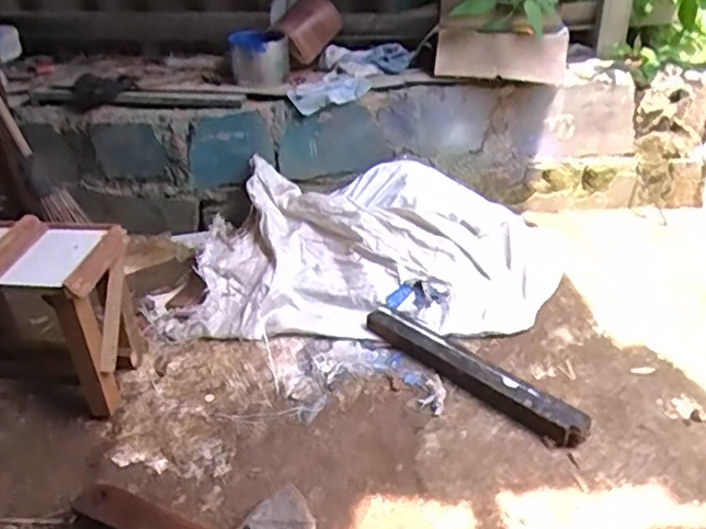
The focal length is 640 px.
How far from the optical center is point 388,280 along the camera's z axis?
1.410 meters

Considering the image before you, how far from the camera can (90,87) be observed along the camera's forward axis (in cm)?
153.6

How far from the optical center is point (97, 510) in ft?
3.305

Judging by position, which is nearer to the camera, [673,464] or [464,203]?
[673,464]

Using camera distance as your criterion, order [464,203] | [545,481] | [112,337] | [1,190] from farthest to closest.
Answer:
[1,190] > [464,203] > [112,337] > [545,481]

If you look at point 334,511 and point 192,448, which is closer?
point 334,511

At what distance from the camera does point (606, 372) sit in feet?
4.079

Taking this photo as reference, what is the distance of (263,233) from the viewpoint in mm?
1521

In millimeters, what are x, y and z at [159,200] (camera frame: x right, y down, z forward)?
(-533, -177, 1769)

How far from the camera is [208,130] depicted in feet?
5.386

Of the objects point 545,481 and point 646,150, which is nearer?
point 545,481

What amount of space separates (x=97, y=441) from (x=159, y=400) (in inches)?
5.25

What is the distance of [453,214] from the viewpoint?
5.061ft

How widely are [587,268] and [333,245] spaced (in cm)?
59.8

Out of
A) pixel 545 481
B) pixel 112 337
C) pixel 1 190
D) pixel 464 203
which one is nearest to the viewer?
pixel 545 481

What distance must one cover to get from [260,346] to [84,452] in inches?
15.25

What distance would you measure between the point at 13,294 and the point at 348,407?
77.1cm

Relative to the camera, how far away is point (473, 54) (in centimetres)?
162.1

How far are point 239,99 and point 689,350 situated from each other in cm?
119.6

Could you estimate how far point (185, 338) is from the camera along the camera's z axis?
1.378 m

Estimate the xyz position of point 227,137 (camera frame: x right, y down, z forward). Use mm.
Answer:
(-324, -327, 1658)

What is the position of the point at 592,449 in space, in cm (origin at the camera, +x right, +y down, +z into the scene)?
(40.6, 31.3, 108.7)

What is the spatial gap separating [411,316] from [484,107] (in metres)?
0.604
